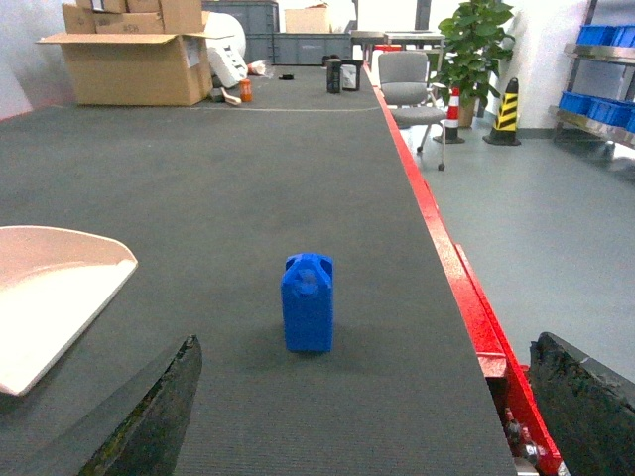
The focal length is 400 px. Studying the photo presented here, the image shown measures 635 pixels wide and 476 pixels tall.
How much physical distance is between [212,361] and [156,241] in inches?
11.37

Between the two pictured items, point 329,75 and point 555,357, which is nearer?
point 555,357

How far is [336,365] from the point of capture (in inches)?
15.05

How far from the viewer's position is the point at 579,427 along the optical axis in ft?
0.267

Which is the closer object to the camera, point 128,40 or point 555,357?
point 555,357

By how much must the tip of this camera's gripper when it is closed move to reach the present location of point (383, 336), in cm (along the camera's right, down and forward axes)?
(5.3, 7.2, 31.5)

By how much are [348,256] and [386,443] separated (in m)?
0.291

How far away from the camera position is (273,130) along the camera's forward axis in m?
1.215

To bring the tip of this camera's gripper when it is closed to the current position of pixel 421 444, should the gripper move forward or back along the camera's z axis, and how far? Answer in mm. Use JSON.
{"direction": "forward", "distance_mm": 211}

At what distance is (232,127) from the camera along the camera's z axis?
1246 millimetres

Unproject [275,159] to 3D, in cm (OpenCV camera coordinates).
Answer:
(-11.7, -21.1, 97.0)

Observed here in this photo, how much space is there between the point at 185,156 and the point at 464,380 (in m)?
0.864

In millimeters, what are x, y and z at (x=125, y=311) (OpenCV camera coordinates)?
(-227, 76, 457)

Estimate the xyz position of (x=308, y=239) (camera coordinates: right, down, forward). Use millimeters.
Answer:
(-24, -10, 613)

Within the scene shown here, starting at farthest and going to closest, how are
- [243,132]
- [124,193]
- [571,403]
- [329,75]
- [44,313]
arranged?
[329,75]
[243,132]
[124,193]
[44,313]
[571,403]

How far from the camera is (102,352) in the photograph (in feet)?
1.316

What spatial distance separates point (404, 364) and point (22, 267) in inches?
19.12

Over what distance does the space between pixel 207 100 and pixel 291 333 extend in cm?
152.6

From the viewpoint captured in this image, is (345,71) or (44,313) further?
(345,71)

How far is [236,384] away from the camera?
0.364 metres

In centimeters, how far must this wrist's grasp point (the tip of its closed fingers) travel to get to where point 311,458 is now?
24.6

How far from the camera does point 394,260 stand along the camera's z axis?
55.3 cm

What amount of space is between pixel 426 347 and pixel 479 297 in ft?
0.408

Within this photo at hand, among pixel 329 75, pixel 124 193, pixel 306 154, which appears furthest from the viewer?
pixel 329 75

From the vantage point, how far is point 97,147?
3.490 feet

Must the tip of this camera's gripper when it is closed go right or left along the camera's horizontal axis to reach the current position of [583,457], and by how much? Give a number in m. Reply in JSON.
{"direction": "right", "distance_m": 0.044}

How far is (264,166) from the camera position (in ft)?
3.040
